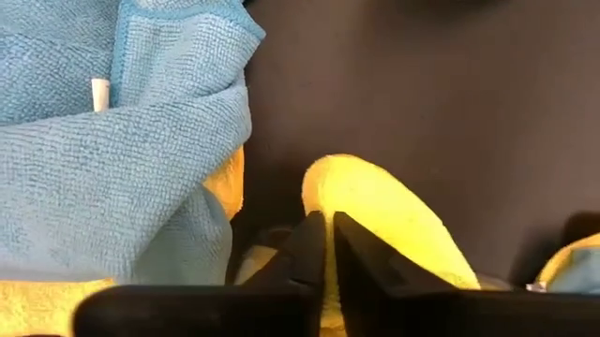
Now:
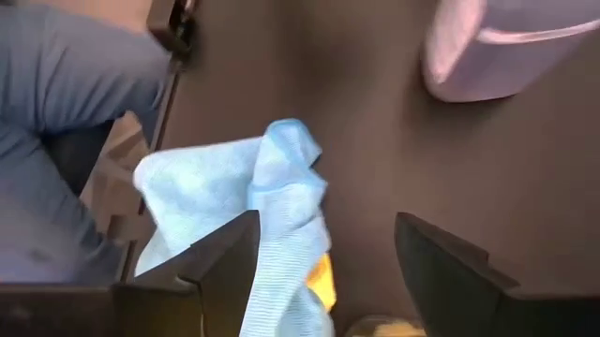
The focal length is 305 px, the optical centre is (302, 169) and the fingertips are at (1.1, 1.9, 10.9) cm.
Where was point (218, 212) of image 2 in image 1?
[52, 35]
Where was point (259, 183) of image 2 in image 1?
[144, 3]
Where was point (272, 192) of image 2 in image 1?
[168, 23]
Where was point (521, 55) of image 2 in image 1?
out of view
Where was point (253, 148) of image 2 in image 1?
out of view
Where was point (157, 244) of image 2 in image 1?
out of view
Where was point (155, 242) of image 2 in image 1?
out of view
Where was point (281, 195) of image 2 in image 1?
[186, 31]
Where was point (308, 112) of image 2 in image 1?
out of view
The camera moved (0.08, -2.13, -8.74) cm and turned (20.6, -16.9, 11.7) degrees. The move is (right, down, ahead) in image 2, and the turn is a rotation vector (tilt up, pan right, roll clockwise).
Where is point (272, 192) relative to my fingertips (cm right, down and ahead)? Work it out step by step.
Same point in image 1: (168, 23)
Lens distortion: small
Corrected for the turn = (168, 23) rotated by (-20.6, 16.9, -11.7) degrees = (260, 165)
Parallax in y = 165 − 192 = -27 px
Pixels from centre = 165 − 169 = -4 px
Depth = (focal length × move down − pixels from centre × move ahead) ÷ parallax = (305 × (-2.13) − (-4) × (-8.74)) ÷ (-27) = (-649.65 − 34.96) ÷ (-27) = -684.61 ÷ (-27) = 25.4 cm
Right of the camera = (x − centre x) × depth ÷ focal length = (272 − 302) × 25.4 ÷ 305 = -2.5 cm
Down from the camera = (y − centre y) × depth ÷ focal length = (192 − 169) × 25.4 ÷ 305 = 1.9 cm
Offset = (right, down, depth) − fingertips = (-2.5, 1.9, 25.4) − (1.1, 1.9, 10.9) = (-3.6, 0.0, 14.5) cm
Between the fingers? no
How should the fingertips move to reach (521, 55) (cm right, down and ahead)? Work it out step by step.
Same point in image 1: out of view, so can't triangulate
Depth by eye ≈ 22.3 cm
Right of the camera ≈ 16.3 cm
Down from the camera ≈ -8.5 cm
Offset = (right, down, depth) − fingertips = (16.3, -8.5, 22.3) − (1.1, 1.9, 10.9) = (15.2, -10.4, 11.4) cm
Between the fingers? no
